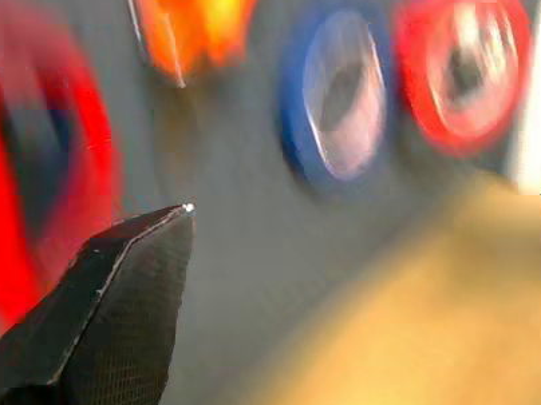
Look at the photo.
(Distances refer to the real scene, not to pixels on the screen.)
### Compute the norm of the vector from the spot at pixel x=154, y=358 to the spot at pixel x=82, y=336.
about 0.022 m

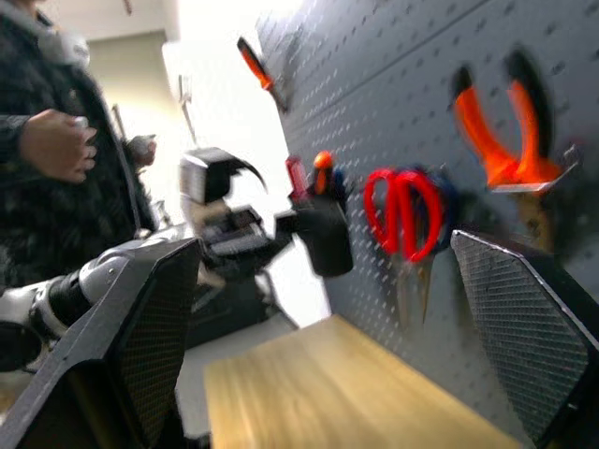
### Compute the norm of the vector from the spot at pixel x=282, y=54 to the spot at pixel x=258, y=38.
about 0.123 m

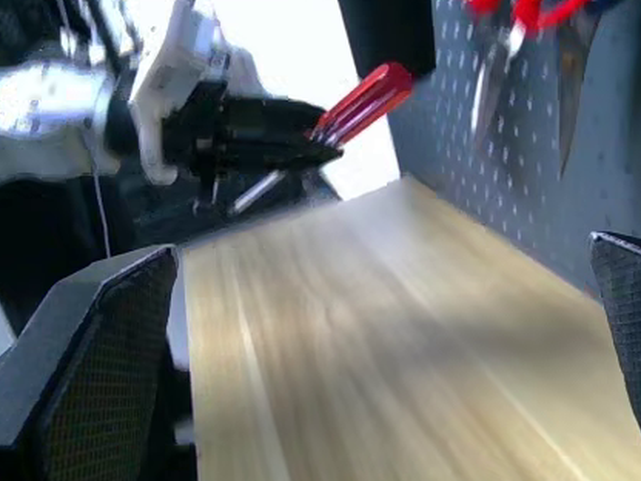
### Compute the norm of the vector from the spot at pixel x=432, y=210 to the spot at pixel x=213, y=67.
about 0.358 m

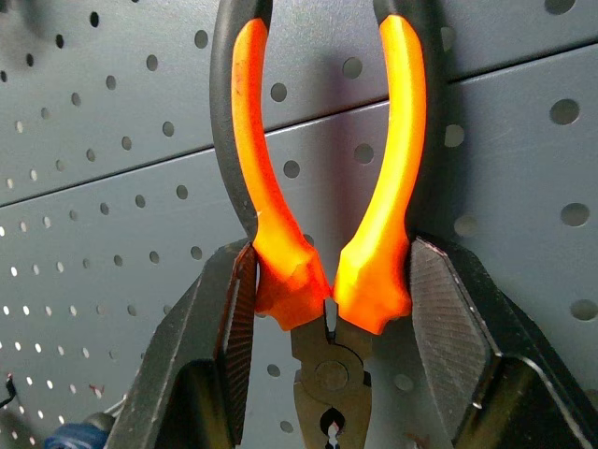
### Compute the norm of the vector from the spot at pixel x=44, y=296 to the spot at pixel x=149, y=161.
about 0.125 m

